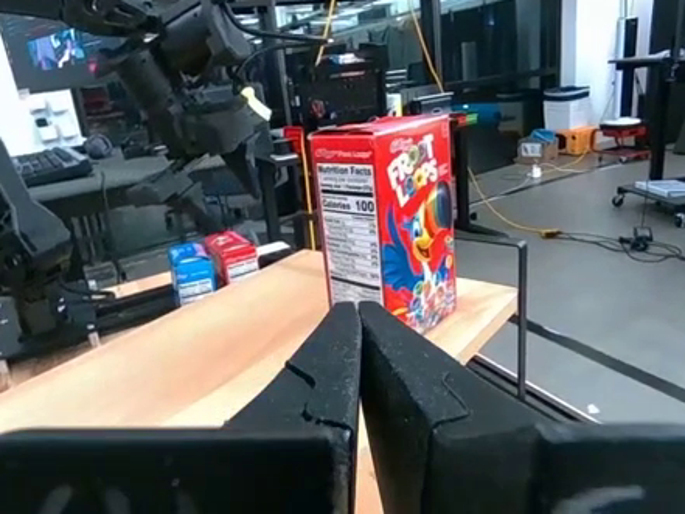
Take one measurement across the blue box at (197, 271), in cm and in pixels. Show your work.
Actual size ≈ 4.7 cm
Edges: (171, 276), (214, 269)
Size in pixels = √((214 − 171)² + (276 − 269)²) = 44 px
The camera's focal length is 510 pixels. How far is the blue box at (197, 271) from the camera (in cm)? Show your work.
Depth = focal length × actual size ÷ size in pixels = 510 × 4.7 ÷ 44 = 54.5 cm
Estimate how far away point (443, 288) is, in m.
0.326
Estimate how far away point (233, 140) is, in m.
0.515
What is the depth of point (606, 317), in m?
2.188
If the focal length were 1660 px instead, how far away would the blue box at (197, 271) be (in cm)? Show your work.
Depth = focal length × actual size ÷ size in pixels = 1660 × 4.7 ÷ 44 = 177.3 cm
